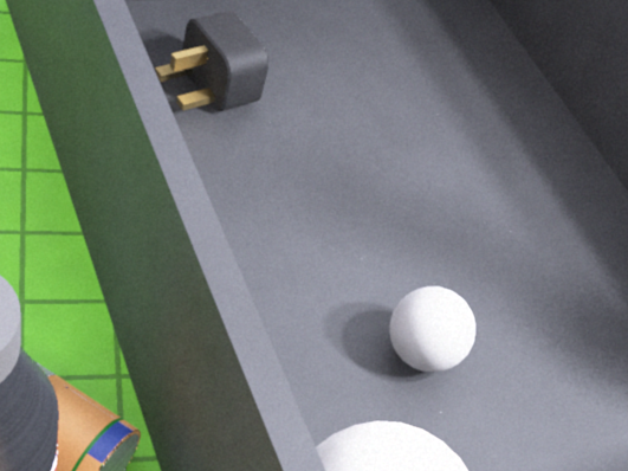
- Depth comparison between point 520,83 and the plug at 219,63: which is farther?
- Point 520,83.
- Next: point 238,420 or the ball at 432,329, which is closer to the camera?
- Point 238,420.
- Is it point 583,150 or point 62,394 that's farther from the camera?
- Point 583,150.
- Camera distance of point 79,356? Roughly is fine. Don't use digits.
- Sixteen inches.
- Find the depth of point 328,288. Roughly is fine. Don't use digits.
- Eighteen inches.
